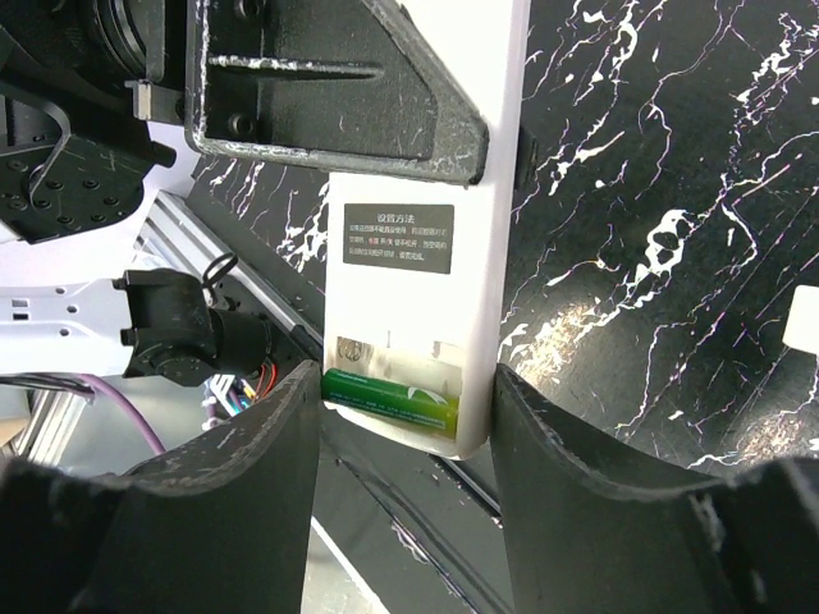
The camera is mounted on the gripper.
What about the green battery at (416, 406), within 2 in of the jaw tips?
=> yes
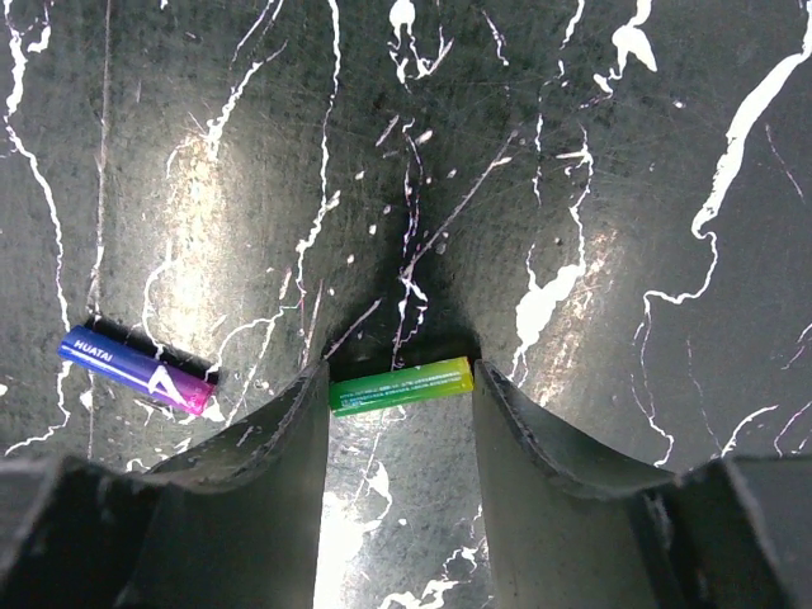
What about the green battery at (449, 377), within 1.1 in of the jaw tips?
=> yes
